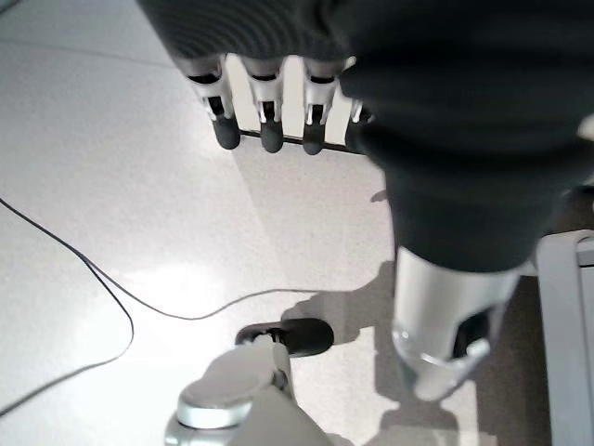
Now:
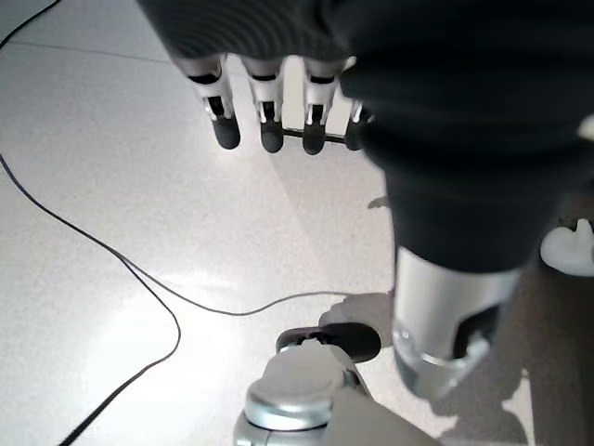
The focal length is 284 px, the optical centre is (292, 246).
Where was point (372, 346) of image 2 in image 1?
[325, 340]
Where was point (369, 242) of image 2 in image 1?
[328, 241]
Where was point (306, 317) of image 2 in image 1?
[265, 313]
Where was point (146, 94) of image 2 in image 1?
[112, 92]
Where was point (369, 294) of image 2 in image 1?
[325, 291]
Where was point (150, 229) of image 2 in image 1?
[114, 229]
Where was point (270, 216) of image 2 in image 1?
[233, 216]
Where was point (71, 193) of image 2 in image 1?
[35, 193]
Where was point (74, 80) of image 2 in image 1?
[40, 78]
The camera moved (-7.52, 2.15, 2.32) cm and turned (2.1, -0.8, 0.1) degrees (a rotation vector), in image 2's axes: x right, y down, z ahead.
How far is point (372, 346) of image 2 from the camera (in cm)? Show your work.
Match in image 1: (325, 340)
Lens distortion: small
With the camera's turn undone = (325, 340) rotated by (-2.1, 0.8, -0.1) degrees = (330, 352)
Parallax in x = 330 - 372 = -42 px
Pixels from centre = 330 - 292 = 38 px
Depth = (focal length · move right - pixels from centre · move ahead) / parallax = (284 · (-7.52) - 38 · 2.32) / (-42) = (-2135.68 - 88.16) / (-42) = -2223.84 / (-42) = 52.9 cm
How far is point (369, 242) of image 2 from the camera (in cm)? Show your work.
Match in image 1: (328, 241)
Lens distortion: small
With the camera's turn undone = (328, 241) rotated by (-2.1, 0.8, -0.1) degrees = (332, 251)
Parallax in x = 332 - 369 = -37 px
Pixels from centre = 332 - 292 = 40 px
Depth = (focal length · move right - pixels from centre · move ahead) / parallax = (284 · (-7.52) - 40 · 2.32) / (-37) = (-2135.68 - 92.8) / (-37) = -2228.48 / (-37) = 60.2 cm
